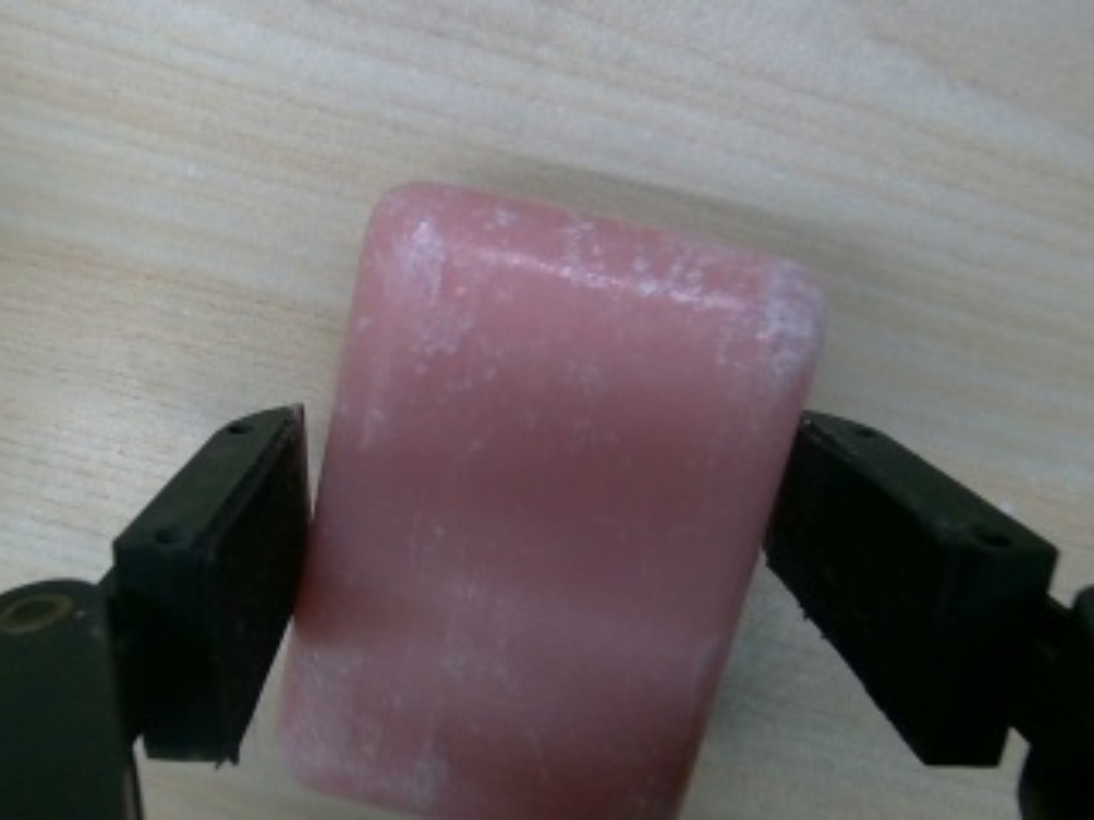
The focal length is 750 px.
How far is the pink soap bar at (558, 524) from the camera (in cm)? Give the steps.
Real span ≈ 4.5 cm
Edge pixels: (322, 477), (751, 563)
Span in the image = sqrt((751 - 322)^2 + (563 - 477)^2) = 438 px
Distance from the camera = focal length * real span / span in the image = 750 * 4.5 / 438 = 7.7 cm
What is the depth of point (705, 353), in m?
0.071
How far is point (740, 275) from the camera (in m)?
0.071
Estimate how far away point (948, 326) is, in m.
0.105
